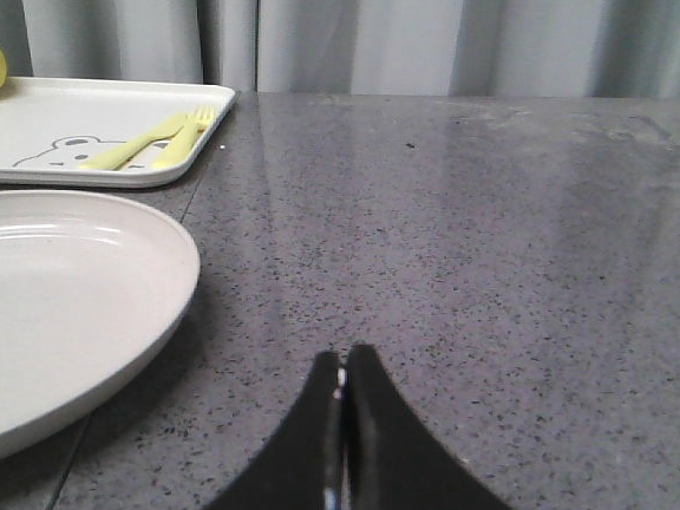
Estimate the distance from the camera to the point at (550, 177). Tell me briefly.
It's 45.1 centimetres away.
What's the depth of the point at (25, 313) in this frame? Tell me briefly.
26.7 centimetres, roughly.
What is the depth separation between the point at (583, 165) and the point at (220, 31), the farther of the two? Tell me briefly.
17.3 centimetres farther.
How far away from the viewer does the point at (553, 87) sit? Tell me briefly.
Roughly 70.8 centimetres from the viewpoint.
